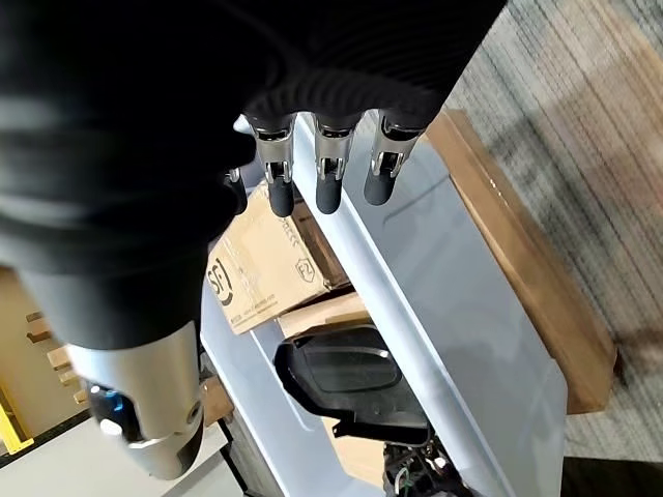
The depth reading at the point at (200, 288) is 71 mm.
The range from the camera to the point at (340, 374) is 406 mm.
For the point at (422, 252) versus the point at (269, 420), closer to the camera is the point at (422, 252).
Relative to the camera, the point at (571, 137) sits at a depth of 426 mm.
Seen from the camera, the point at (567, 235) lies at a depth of 471 mm.
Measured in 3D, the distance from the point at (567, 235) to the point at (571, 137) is 136 mm.
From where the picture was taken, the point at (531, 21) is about 405 mm away.
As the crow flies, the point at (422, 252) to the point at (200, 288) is 262 mm.
